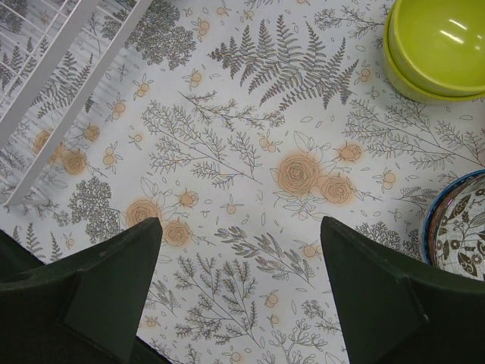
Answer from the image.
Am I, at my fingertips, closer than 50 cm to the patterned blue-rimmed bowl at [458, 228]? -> yes
